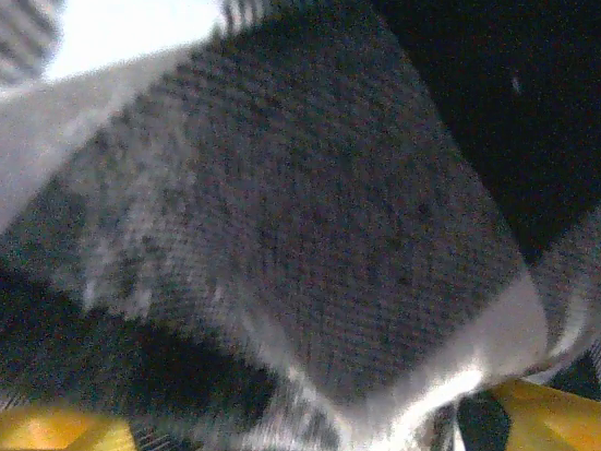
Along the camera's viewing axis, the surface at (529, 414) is 6.7cm out.
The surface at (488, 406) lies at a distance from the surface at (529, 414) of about 1.1cm.
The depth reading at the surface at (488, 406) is 7.7cm.
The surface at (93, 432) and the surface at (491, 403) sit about 6.7cm from each other.
